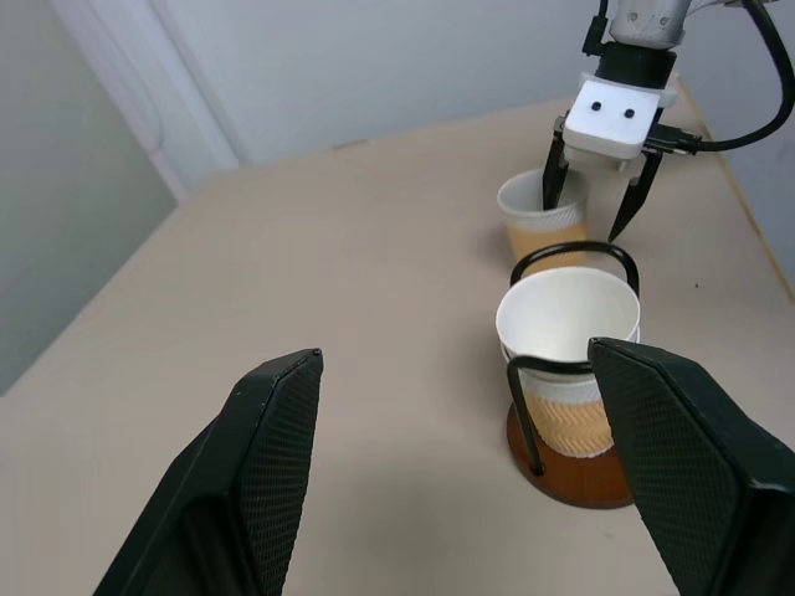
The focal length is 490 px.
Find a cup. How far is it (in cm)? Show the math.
Pixel: (550, 311)
Opposite edges: (554, 245), (603, 453)
Apparent size = √((603 - 554)² + (453 - 245)²) = 214 px
Actual size ≈ 13.1 cm
Distance = focal length · actual size / apparent size = 490 · 13.1 / 214 = 30.0 cm
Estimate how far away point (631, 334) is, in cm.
23.6
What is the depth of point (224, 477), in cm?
6.1
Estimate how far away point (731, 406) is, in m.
0.069
